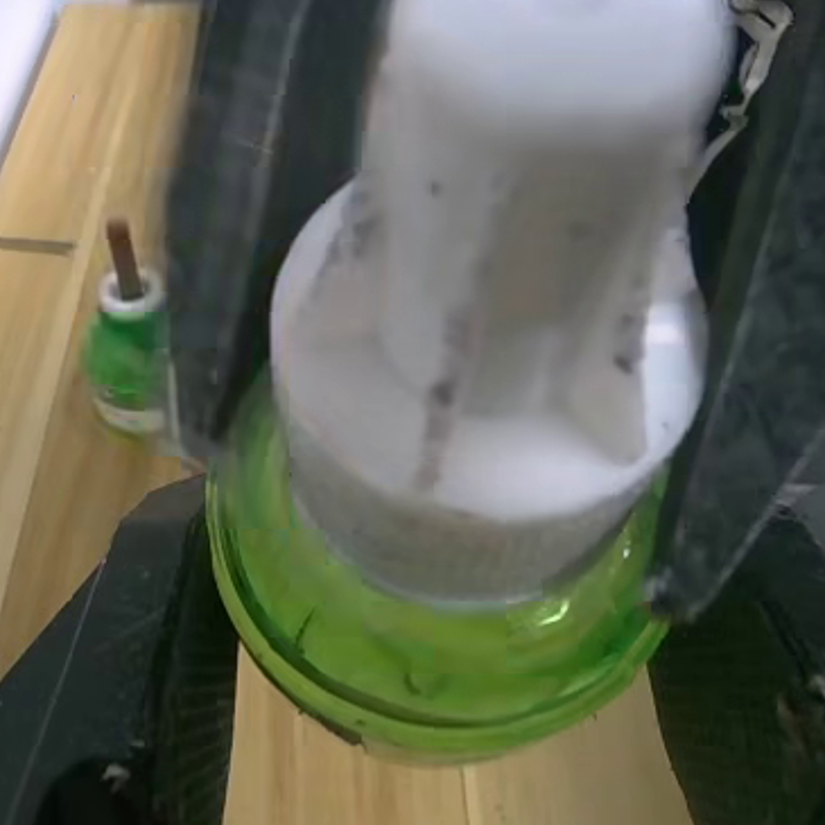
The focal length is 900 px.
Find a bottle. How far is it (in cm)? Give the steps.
Pixel: (435, 493)
Edge pixels: (273, 295), (702, 362)
Apparent size = sqrt((702 - 273)**2 + (362 - 295)**2) = 434 px
True size ~ 3.0 cm
Distance = focal length * true size / apparent size = 900 * 3.0 / 434 = 6.2 cm
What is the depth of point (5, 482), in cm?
32.3
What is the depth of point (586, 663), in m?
0.067
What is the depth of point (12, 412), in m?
0.341
